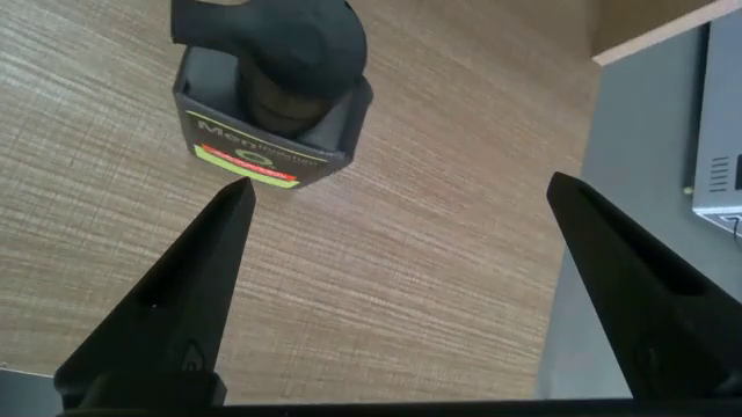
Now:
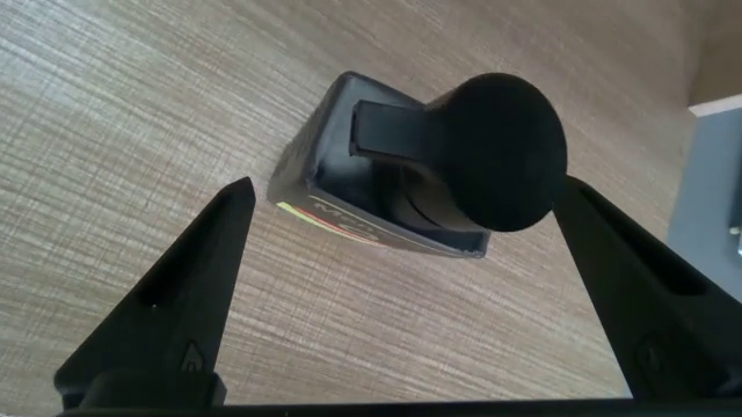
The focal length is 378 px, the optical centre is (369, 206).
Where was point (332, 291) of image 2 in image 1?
[260, 234]
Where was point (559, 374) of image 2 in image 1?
[486, 303]
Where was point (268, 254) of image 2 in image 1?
[194, 202]
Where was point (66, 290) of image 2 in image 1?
out of view
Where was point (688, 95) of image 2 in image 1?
[591, 47]
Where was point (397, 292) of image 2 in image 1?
[323, 233]
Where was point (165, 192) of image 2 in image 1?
[90, 151]
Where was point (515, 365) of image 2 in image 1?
[443, 296]
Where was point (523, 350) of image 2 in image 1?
[450, 282]
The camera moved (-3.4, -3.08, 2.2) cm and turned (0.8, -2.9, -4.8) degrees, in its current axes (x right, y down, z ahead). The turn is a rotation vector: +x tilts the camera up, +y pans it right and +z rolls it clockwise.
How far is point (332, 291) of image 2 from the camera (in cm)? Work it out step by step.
Same point in image 1: (260, 234)
Lens distortion: small
With the camera's turn undone = (260, 234) rotated by (-0.8, 2.9, 4.8) degrees = (278, 231)
Parallax in y = 231 − 291 = -60 px
Pixels from centre = 231 − 206 = 25 px
Depth = (focal length × move down − pixels from centre × move ahead) ÷ parallax = (378 × (-3.08) − 25 × 2.2) ÷ (-60) = (-1164.24 − 55) ÷ (-60) = -1219.24 ÷ (-60) = 20.3 cm
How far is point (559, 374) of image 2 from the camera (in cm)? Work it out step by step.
Same point in image 1: (486, 303)
Lens distortion: small
With the camera's turn undone = (486, 303) rotated by (-0.8, 2.9, 4.8) degrees = (499, 321)
Parallax in x = 499 − 559 = -60 px
Pixels from centre = 499 − 369 = 130 px
Depth = (focal length × move right − pixels from centre × move ahead) ÷ parallax = (378 × (-3.4) − 130 × 2.2) ÷ (-60) = (-1285.2 − 286) ÷ (-60) = -1571.2 ÷ (-60) = 26.2 cm
